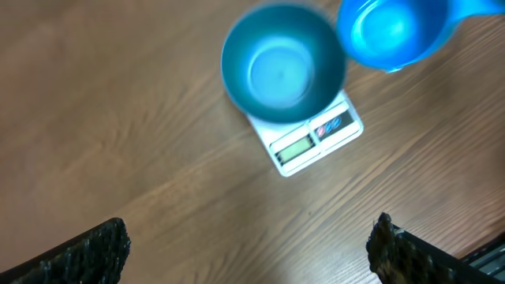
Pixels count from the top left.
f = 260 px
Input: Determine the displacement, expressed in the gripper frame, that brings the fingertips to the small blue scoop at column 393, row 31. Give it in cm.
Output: 12.9 right, 6.1 up and 18.4 forward
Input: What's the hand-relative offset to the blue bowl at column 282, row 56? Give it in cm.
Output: 4.6 right, 1.7 up and 34.7 forward
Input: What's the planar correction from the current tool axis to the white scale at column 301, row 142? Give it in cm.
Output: 7.7 right and 11.1 down
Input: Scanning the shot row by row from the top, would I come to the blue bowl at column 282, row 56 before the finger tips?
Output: yes
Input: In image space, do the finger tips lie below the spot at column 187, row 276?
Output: no
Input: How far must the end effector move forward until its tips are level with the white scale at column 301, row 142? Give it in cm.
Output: 30.3
